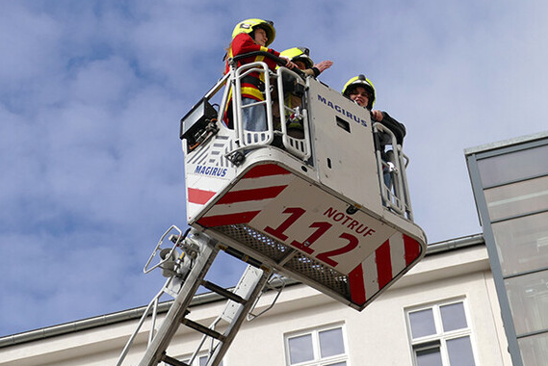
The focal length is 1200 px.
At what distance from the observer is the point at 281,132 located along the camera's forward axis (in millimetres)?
9916

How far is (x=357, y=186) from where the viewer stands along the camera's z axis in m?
10.3

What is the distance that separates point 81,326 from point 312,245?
10009 millimetres

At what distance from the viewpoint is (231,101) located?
35.2 ft

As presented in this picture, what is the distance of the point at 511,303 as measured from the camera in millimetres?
17870

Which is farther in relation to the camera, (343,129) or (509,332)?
(509,332)

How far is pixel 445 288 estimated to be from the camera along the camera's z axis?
19092 millimetres

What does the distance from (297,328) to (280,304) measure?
1.52 ft

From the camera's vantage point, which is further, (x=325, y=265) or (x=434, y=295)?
(x=434, y=295)

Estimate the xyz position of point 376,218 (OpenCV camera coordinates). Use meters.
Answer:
(0.88, 0.30, 10.34)

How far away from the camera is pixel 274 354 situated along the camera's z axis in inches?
747

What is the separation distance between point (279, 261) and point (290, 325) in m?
8.88

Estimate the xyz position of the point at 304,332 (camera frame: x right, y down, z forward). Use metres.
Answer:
(0.49, 2.39, 19.19)

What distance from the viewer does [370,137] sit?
10938 mm

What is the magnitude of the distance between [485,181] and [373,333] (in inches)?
121

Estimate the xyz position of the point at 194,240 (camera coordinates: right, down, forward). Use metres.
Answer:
(-0.69, 0.49, 10.42)

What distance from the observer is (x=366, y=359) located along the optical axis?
18564 mm

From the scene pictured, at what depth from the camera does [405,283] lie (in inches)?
756

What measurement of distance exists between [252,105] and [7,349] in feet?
35.8

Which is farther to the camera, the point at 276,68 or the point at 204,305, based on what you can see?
the point at 204,305

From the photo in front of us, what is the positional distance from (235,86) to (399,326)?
367 inches
